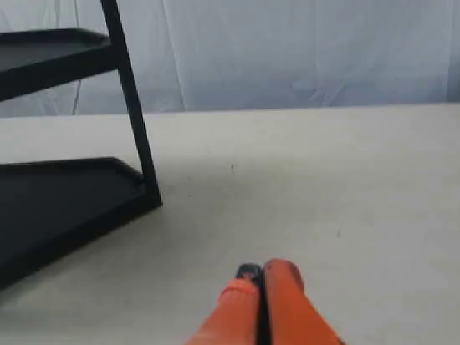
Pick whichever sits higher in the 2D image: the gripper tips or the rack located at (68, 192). the rack located at (68, 192)
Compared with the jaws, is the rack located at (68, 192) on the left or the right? left
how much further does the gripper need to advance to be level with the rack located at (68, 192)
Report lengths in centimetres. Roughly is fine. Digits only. 33
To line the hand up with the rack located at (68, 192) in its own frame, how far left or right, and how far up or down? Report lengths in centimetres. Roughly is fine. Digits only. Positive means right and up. [-22, -10]
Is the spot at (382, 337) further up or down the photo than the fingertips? down
